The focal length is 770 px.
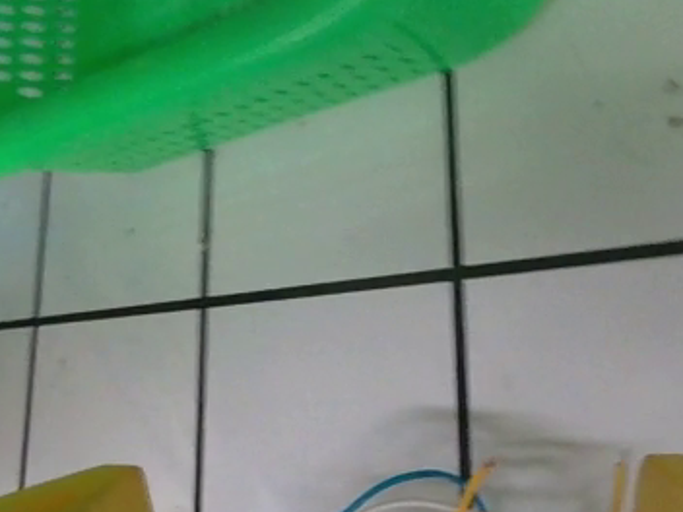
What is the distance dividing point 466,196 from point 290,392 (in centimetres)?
8.4

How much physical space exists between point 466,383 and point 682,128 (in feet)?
0.285

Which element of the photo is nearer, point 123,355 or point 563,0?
point 563,0

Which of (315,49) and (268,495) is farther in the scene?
(268,495)

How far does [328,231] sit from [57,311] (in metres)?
0.140

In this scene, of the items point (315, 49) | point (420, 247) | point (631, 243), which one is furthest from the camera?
point (420, 247)

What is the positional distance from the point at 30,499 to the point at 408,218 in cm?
15.9

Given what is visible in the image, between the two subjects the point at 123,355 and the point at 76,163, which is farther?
the point at 123,355

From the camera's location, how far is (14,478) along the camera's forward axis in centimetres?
32.1

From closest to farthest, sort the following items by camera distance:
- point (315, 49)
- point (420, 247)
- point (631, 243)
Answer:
point (315, 49) < point (631, 243) < point (420, 247)

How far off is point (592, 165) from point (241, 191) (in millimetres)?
125

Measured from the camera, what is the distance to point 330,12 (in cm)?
13.1

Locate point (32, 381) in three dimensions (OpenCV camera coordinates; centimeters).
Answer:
(-12.8, 5.2, 32.5)

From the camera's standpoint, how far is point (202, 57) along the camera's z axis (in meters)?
0.146

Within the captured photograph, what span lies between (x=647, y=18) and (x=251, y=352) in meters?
0.157

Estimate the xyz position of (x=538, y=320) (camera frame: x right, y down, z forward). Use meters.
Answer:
(0.052, 0.017, 0.201)

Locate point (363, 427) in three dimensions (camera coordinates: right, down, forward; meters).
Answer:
(0.007, 0.050, 0.227)

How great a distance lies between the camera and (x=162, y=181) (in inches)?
11.67

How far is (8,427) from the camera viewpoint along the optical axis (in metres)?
0.330

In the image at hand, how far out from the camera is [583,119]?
0.201m

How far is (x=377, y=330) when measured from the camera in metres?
0.229

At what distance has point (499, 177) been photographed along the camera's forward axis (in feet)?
0.700

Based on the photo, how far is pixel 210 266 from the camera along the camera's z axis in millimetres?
274
